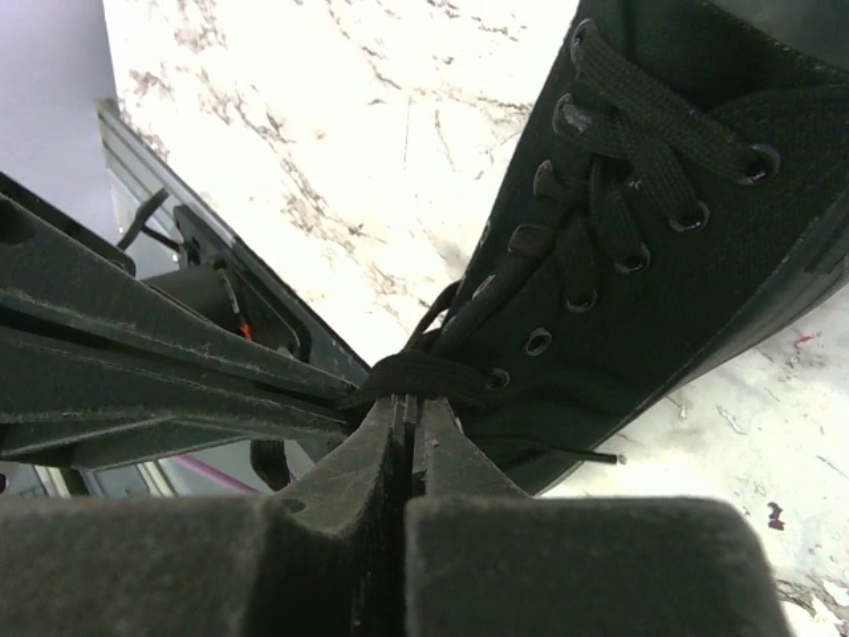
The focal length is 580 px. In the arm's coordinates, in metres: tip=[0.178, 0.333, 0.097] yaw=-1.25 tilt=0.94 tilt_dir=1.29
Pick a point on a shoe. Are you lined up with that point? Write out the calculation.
Shoe: pixel (695, 226)
Where the gripper would land if it went straight down: (419, 394)
Offset right in the image ≈ 0.046 m
Offset up in the image ≈ 0.045 m
Image right, in the arm's axes = (cos(yaw), sin(yaw)) = (cos(-1.25), sin(-1.25)) = (0.315, -0.949)
Image up, in the arm's axes = (-sin(yaw), cos(yaw)) = (0.949, 0.315)
Move = offset right × image right + offset up × image up = 0.046 × (0.315, -0.949) + 0.045 × (0.949, 0.315) = (0.057, -0.029) m
New position = tip + move = (0.178, 0.333) + (0.057, -0.029) = (0.235, 0.304) m
Distance to move = √(0.057² + (-0.029)²) = 0.064 m
Lined up (within 0.02 m)? 0.064 ≥ 0.02, so no
